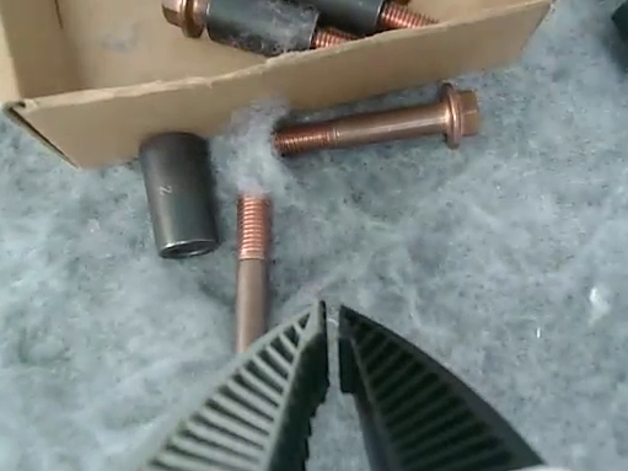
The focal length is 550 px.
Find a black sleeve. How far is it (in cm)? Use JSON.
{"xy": [180, 193], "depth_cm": 16.3}
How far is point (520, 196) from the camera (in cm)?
18.2
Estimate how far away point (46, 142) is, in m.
0.16
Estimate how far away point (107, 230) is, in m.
0.17
